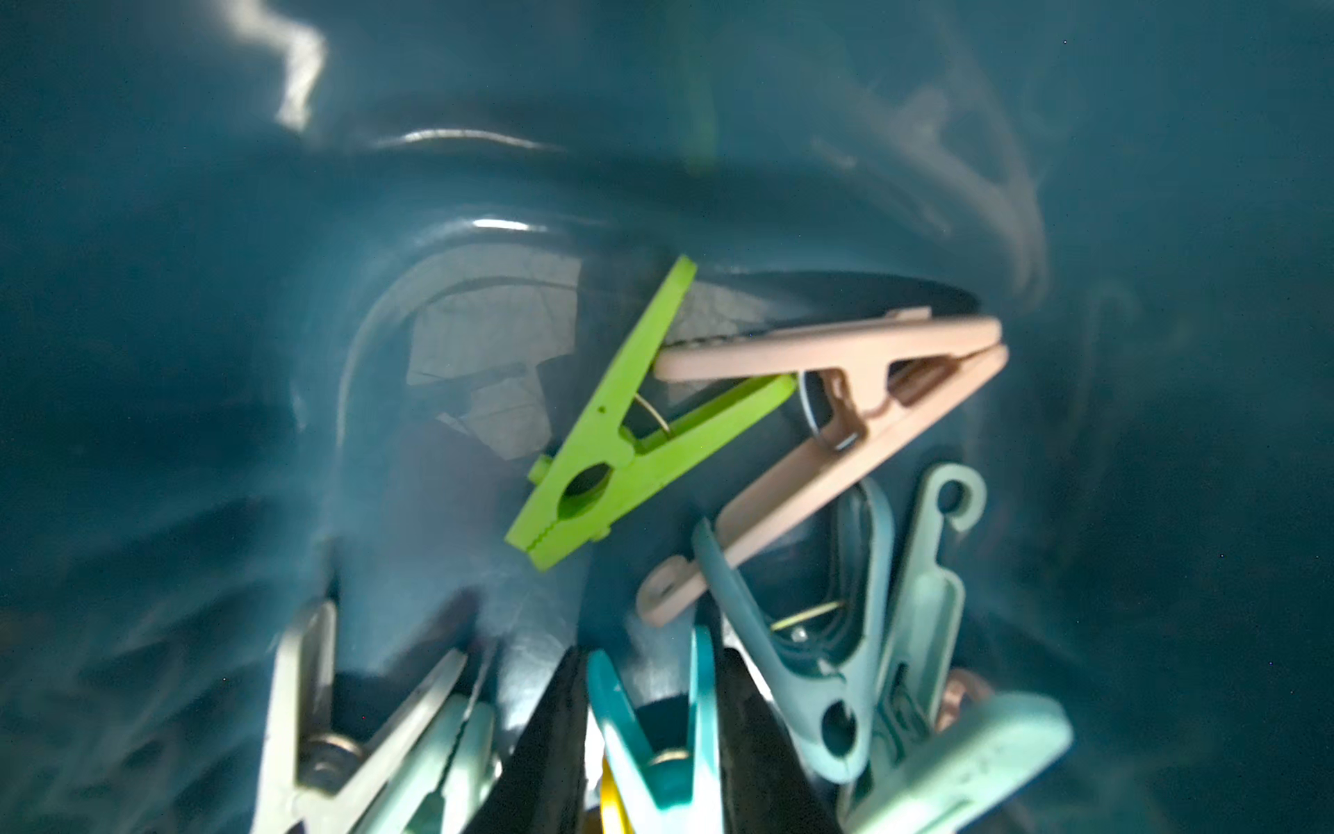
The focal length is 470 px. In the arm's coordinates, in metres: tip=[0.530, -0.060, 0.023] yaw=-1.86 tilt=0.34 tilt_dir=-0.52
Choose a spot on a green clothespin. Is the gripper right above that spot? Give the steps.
Green clothespin: at (621, 439)
Where the gripper would land: (655, 667)
Gap right in the picture ≈ -0.007 m
Gap up in the picture ≈ 0.047 m
Picture right, in the arm's axes = (cos(yaw), sin(yaw)) = (cos(-1.86), sin(-1.86)) = (-0.285, -0.958)
Picture up, in the arm's axes = (-sin(yaw), cos(yaw)) = (0.958, -0.285)
Move = gap right · picture right + gap up · picture up = -0.007 · (-0.285, -0.958) + 0.047 · (0.958, -0.285) = (0.047, -0.007) m
New position = tip + move = (0.530, -0.060) + (0.047, -0.007) = (0.577, -0.067) m
Distance to move = √(0.047² + (-0.007)²) = 0.048 m
Lined up (within 0.02 m)? 0.048 ≥ 0.02, so no
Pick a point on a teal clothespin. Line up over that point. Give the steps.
Teal clothespin: at (705, 726)
Where the gripper would land: (655, 667)
Gap right in the picture ≈ 0.008 m
Gap up in the picture ≈ -0.002 m
Picture right, in the arm's axes = (cos(yaw), sin(yaw)) = (cos(-1.86), sin(-1.86)) = (-0.285, -0.958)
Picture up, in the arm's axes = (-sin(yaw), cos(yaw)) = (0.958, -0.285)
Move = gap right · picture right + gap up · picture up = 0.008 · (-0.285, -0.958) + (-0.002) · (0.958, -0.285) = (-0.004, -0.007) m
New position = tip + move = (0.530, -0.060) + (-0.004, -0.007) = (0.526, -0.067) m
Distance to move = √((-0.004)² + (-0.007)²) = 0.008 m
Lined up to begin with (within 0.02 m)? 0.008 < 0.02, so yes
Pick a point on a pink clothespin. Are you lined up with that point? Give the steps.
Pink clothespin: at (851, 404)
Where the gripper would land: (655, 667)
Gap right in the picture ≈ 0.032 m
Gap up in the picture ≈ 0.053 m
Picture right, in the arm's axes = (cos(yaw), sin(yaw)) = (cos(-1.86), sin(-1.86)) = (-0.285, -0.958)
Picture up, in the arm's axes = (-sin(yaw), cos(yaw)) = (0.958, -0.285)
Move = gap right · picture right + gap up · picture up = 0.032 · (-0.285, -0.958) + 0.053 · (0.958, -0.285) = (0.042, -0.046) m
New position = tip + move = (0.530, -0.060) + (0.042, -0.046) = (0.572, -0.106) m
Distance to move = √(0.042² + (-0.046)²) = 0.062 m
Lined up (within 0.02 m)? 0.062 ≥ 0.02, so no
